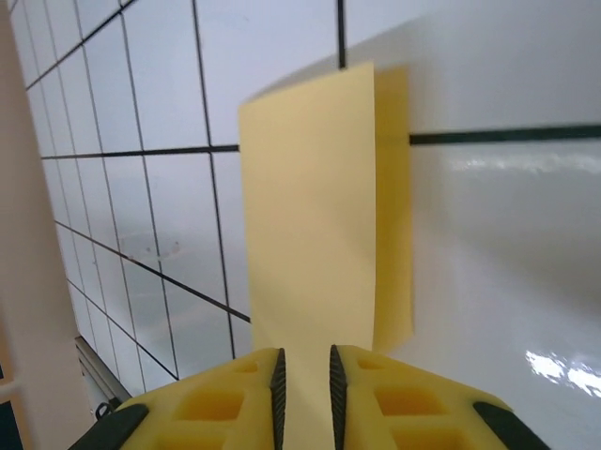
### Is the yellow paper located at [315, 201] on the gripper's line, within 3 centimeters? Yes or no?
Yes.

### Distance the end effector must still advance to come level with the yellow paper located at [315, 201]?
72 millimeters.

